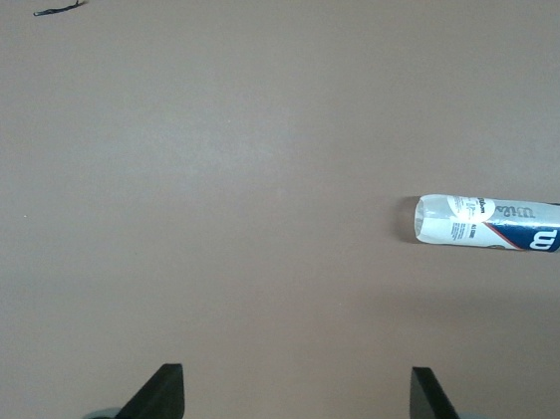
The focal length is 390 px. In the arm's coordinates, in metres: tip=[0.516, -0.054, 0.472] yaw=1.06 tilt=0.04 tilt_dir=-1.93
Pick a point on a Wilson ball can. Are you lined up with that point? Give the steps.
Wilson ball can: pixel (445, 219)
Going straight down, the gripper lands at: (326, 253)
Offset right in the picture ≈ 0.175 m
Offset up in the picture ≈ 0.057 m
Picture right, in the arm's axes = (cos(yaw), sin(yaw)) = (cos(1.06), sin(1.06)) = (0.489, 0.872)
Picture up, in the arm's axes = (-sin(yaw), cos(yaw)) = (-0.872, 0.489)
Move = offset right × picture right + offset up × picture up = 0.175 × (0.489, 0.872) + 0.057 × (-0.872, 0.489) = (0.036, 0.180) m
Goal = tip + move = (0.516, -0.054) + (0.036, 0.180) = (0.552, 0.126) m
Distance to move = √(0.036² + 0.180²) = 0.184 m
Lined up (within 0.02 m)? 0.184 ≥ 0.02, so no
